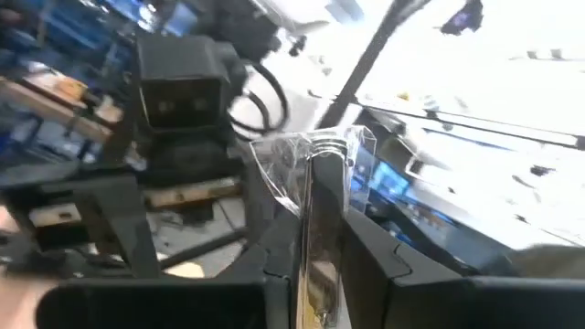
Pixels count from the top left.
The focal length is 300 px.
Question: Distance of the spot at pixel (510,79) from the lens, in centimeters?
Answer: The z-distance from the camera to the spot at pixel (510,79) is 240 centimeters.

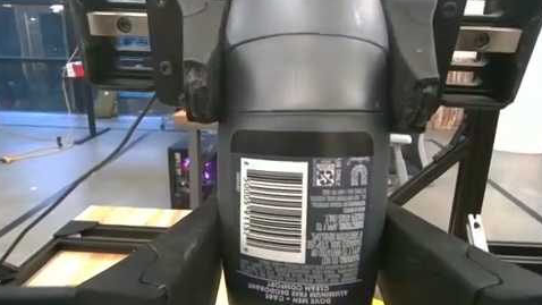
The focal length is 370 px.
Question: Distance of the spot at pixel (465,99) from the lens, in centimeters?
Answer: The z-distance from the camera to the spot at pixel (465,99) is 16 centimeters.

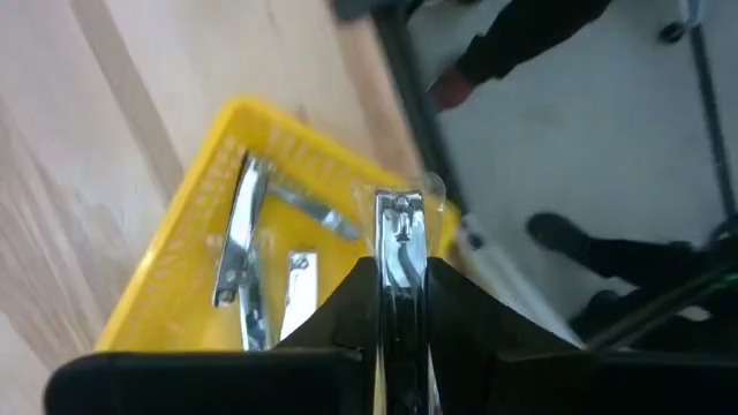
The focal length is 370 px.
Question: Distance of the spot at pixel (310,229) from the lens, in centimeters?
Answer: The z-distance from the camera to the spot at pixel (310,229) is 21 centimeters.

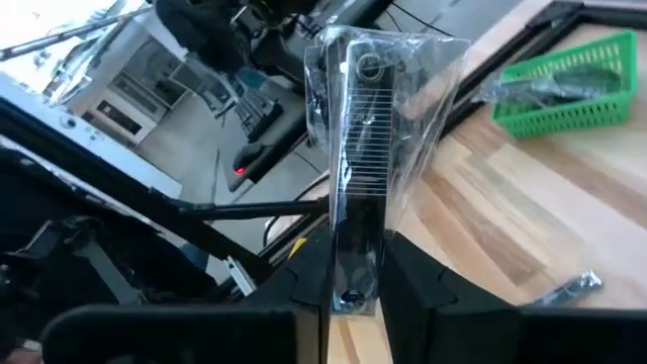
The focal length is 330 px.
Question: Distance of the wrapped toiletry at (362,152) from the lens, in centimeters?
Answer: The z-distance from the camera to the wrapped toiletry at (362,152) is 9 centimeters.

